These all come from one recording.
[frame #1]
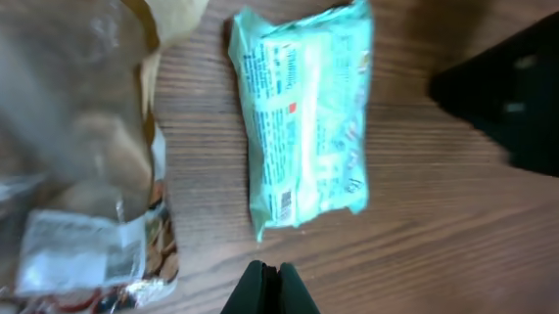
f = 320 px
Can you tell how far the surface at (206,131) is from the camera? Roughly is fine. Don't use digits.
One hundred seventy-two millimetres

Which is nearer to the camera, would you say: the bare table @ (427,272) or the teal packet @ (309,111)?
The teal packet

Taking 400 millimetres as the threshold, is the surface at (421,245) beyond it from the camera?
No

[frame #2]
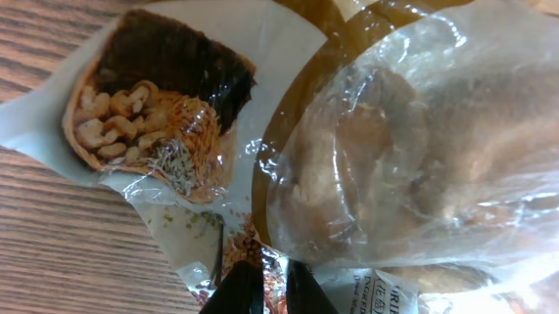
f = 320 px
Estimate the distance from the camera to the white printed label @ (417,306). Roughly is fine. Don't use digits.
Ninety-seven millimetres

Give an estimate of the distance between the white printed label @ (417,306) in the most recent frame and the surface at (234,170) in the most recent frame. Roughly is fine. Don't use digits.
Seventy-one millimetres

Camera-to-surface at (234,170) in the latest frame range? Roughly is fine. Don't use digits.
Seventy-six millimetres

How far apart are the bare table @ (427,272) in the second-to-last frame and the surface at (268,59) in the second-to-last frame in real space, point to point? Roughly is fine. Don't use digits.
Two hundred thirty-seven millimetres

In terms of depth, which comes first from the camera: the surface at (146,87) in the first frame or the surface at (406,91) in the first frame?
The surface at (146,87) in the first frame

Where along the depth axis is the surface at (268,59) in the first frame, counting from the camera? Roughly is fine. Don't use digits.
One hundred forty-one millimetres

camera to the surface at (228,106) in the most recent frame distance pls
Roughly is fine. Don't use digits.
Seventy-one millimetres

